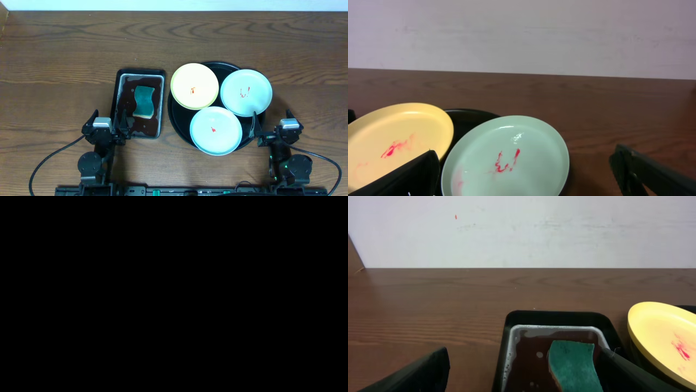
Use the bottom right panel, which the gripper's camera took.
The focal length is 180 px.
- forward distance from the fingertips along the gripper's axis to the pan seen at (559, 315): 216 millimeters.
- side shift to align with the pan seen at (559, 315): Right by 70 millimeters.
